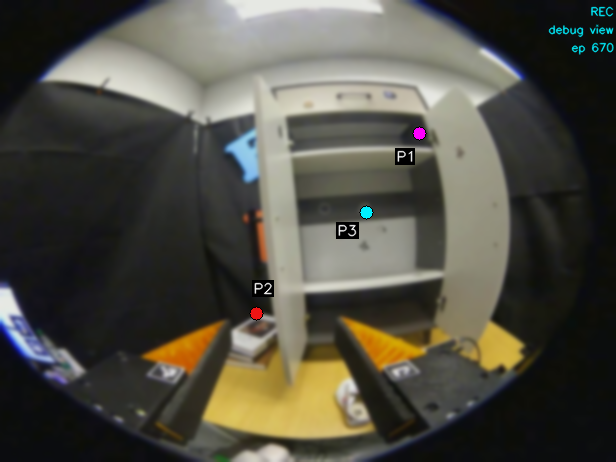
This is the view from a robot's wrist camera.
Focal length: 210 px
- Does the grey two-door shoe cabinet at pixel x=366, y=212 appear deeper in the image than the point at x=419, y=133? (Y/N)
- Y
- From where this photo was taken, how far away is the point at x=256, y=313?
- The camera is separated from the point at x=256, y=313 by 1.026 metres.
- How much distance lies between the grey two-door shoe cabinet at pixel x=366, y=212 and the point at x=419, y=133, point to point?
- In the real scene, the grey two-door shoe cabinet at pixel x=366, y=212 and the point at x=419, y=133 are separated by 0.406 metres, point to point.
